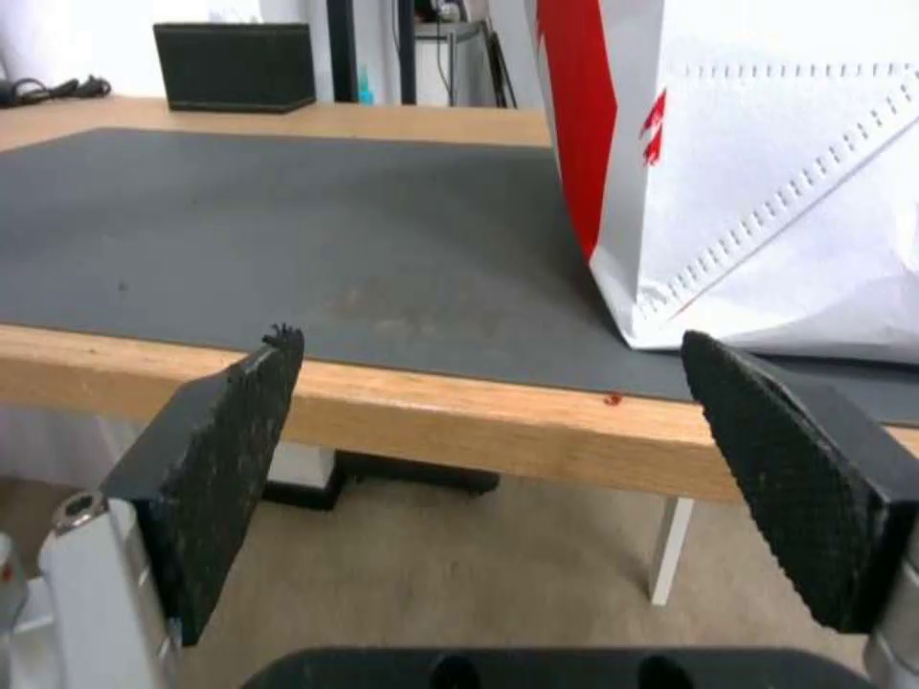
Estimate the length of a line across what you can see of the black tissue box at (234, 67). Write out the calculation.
Actual size ≈ 23.1 cm
Edges: (161, 67), (312, 67)
Size in the image = 312 − 161 = 151 px
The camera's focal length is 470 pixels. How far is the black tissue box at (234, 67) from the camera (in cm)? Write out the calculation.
Distance from the camera = focal length × actual size / size in the image = 470 × 23.1 / 151 = 71.9 cm
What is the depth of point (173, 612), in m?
0.079
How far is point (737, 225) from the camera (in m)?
0.232
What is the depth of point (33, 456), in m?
1.272
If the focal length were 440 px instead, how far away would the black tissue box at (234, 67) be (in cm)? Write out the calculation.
Distance from the camera = focal length × actual size / size in the image = 440 × 23.1 / 151 = 67.3 cm
